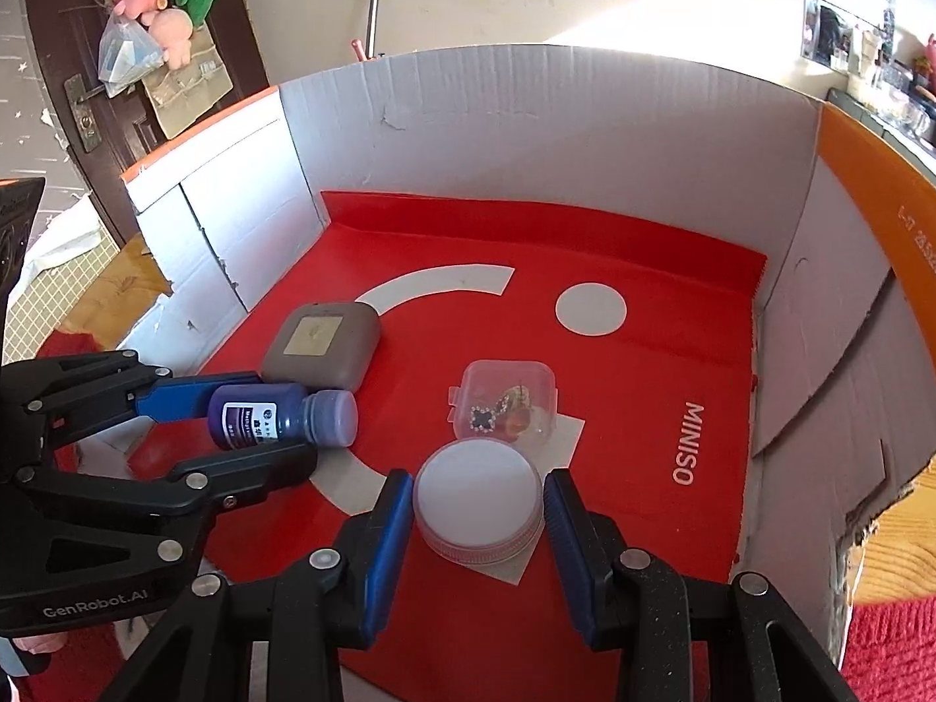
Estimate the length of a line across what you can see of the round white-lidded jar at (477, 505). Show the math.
Physical span: about 4.0 cm
Edge pixels: (456, 563), (502, 442)
Span in the image = sqrt((502 - 456)^2 + (563 - 442)^2) = 129 px
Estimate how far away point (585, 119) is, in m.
0.13
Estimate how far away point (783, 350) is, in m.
0.12
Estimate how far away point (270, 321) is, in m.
0.20
